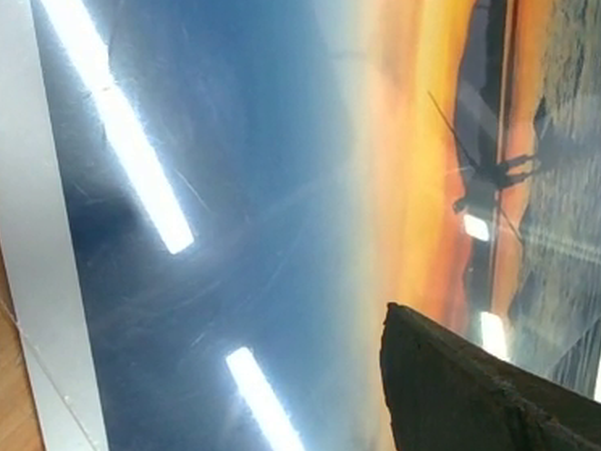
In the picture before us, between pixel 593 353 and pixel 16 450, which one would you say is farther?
pixel 593 353

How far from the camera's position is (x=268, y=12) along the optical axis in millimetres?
177

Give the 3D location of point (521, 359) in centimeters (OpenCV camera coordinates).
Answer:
(9.2, 5.8, 31.7)

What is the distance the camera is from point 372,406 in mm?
253

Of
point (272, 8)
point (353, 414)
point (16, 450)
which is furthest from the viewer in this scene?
point (353, 414)

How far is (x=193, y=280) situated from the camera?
0.182 metres

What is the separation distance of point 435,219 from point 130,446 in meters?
0.128

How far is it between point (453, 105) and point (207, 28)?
101mm

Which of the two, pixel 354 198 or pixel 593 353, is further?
pixel 593 353

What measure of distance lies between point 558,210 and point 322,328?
0.131 m

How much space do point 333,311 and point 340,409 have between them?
39mm

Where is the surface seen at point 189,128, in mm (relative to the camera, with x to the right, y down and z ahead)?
(-27, -24, 169)

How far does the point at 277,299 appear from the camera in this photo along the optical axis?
206 millimetres

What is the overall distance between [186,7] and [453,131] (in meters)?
0.113

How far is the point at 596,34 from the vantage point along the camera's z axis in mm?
285

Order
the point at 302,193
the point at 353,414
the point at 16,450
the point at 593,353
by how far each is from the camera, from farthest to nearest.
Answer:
1. the point at 593,353
2. the point at 353,414
3. the point at 302,193
4. the point at 16,450

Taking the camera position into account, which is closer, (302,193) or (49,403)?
(49,403)

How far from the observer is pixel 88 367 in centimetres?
16.5

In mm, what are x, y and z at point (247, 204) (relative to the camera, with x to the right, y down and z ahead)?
(-15, -6, 188)

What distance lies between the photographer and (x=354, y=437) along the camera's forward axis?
0.251 metres

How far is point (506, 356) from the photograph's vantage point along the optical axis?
309 millimetres

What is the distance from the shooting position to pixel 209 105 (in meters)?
0.172

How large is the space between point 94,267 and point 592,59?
0.217m
